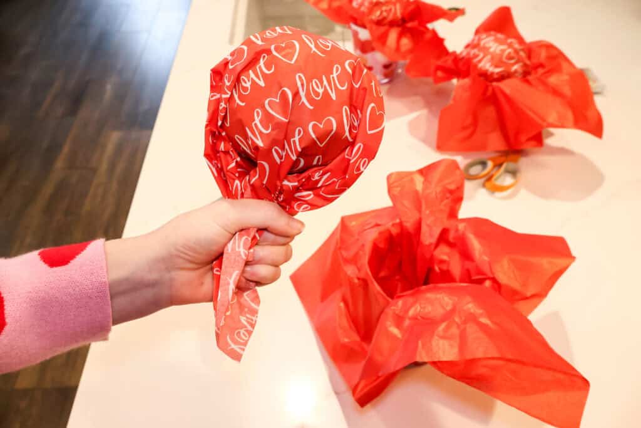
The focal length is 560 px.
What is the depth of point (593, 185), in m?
0.667
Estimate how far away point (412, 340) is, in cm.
45.6
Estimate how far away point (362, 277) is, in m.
0.502
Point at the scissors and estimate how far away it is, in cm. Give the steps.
Pixel: (495, 170)
Edge pixels: (464, 174), (517, 168)
Size in pixels = sqrt((517 - 464)**2 + (174 - 168)**2) = 53 px
True size ~ 6.5 cm
Distance from the camera = focal length * true size / size in pixels = 560 * 6.5 / 53 = 68.7 cm
